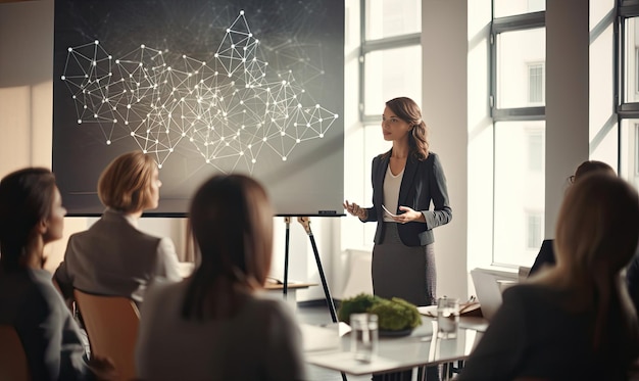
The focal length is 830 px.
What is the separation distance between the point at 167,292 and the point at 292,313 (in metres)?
0.30

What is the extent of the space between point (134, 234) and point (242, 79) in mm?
2098

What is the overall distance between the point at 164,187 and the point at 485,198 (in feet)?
9.13

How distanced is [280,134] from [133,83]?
91 cm

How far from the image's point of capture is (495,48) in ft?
21.2

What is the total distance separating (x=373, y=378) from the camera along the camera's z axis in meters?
3.88

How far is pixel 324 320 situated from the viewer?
7684 mm

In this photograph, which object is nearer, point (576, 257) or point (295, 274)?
point (576, 257)

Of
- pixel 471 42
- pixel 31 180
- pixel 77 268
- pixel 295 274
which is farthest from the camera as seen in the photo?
pixel 295 274

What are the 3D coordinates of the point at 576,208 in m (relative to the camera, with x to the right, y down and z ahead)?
(0.63, 0.04, 2.02)

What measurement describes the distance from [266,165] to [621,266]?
3.07 metres

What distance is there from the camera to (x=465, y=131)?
20.9ft

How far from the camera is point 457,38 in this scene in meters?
6.37

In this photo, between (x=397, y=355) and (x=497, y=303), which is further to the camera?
(x=497, y=303)

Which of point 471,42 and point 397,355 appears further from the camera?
point 471,42

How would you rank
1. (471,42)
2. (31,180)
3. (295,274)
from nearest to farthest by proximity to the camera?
(31,180), (471,42), (295,274)

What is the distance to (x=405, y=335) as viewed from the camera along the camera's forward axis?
115 inches

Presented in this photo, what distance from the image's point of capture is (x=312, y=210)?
487 cm

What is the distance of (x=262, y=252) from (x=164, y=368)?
0.35m

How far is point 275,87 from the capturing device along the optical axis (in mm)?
4898

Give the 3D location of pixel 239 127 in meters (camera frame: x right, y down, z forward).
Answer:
(-0.47, -0.37, 4.88)

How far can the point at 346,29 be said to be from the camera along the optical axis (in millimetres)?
8086

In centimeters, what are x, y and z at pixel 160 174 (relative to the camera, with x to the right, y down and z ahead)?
(-93, -10, 485)
